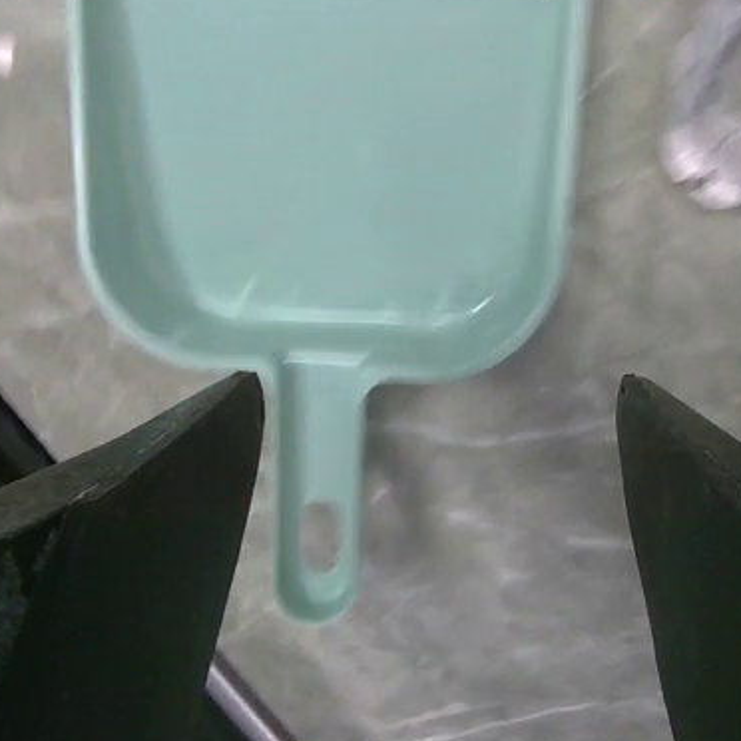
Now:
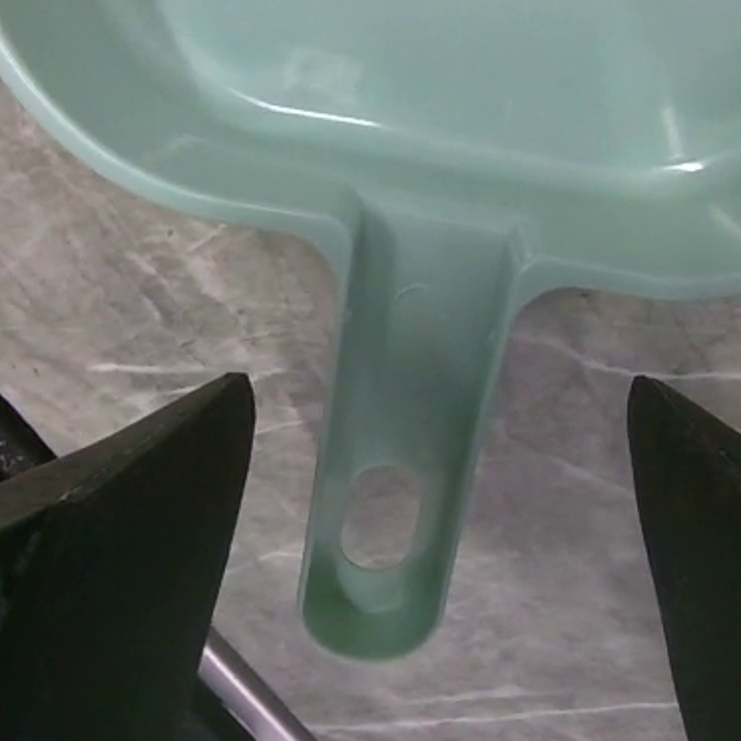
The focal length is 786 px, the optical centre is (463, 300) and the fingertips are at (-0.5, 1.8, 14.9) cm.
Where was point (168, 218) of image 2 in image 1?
[186, 379]
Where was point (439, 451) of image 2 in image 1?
[342, 489]
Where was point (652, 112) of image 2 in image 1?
[435, 290]
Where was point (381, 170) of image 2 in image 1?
[294, 337]
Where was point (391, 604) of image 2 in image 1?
[332, 594]
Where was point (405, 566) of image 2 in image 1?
[337, 568]
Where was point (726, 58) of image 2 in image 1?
[464, 258]
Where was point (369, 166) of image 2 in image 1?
[287, 338]
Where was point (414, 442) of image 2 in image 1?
[329, 483]
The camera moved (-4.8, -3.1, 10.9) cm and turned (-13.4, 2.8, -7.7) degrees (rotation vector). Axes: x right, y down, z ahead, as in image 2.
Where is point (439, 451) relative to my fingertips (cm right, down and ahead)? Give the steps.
Match in image 1: (342, 489)
Lens distortion: small
Without the rotation = (342, 489) rotated by (13.4, -2.8, 7.7) degrees = (294, 283)
Parallax in y = 283 − 451 = -168 px
Pixels from centre = 283 − 300 = -17 px
Depth = (focal length × move down − pixels from centre × move ahead) / parallax = (786 × (-3.1) − (-17) × 10.9) / (-168) = (-2436.6 − (-185.3)) / (-168) = -2251.3 / (-168) = 13.4 cm
Right of the camera = (x − centre x) × depth / focal length = (439 − 463) × 13.4 / 786 = -0.4 cm
Down from the camera = (y − centre y) × depth / focal length = (451 − 300) × 13.4 / 786 = 2.6 cm
From the fingertips = (right, down, depth) − fingertips = (-0.4, 2.6, 13.4) − (-0.5, 1.8, 14.9) = (0.1, 0.8, -1.5) cm
If I closed now, would that point be between the fingertips? yes
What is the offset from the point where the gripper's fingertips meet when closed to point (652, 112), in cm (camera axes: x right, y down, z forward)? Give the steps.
Match in image 1: (435, 290)
Lens distortion: small
Without the rotation = (435, 290) rotated by (13.4, -2.8, 7.7) degrees = (409, 96)
Parallax in x = 409 − 652 = -243 px
Pixels from centre = 409 − 463 = -54 px
Depth = (focal length × move right − pixels from centre × move ahead) / parallax = (786 × (-4.8) − (-54) × 10.9) / (-243) = (-3772.8 − (-588.6)) / (-243) = -3184.2 / (-243) = 13.1 cm
Right of the camera = (x − centre x) × depth / focal length = (652 − 463) × 13.1 / 786 = 3.1 cm
Down from the camera = (y − centre y) × depth / focal length = (112 − 300) × 13.1 / 786 = -3.1 cm
From the fingertips = (right, down, depth) − fingertips = (3.1, -3.1, 13.1) − (-0.5, 1.8, 14.9) = (3.6, -4.9, -1.8) cm
If I closed now, would that point be between the fingertips? no
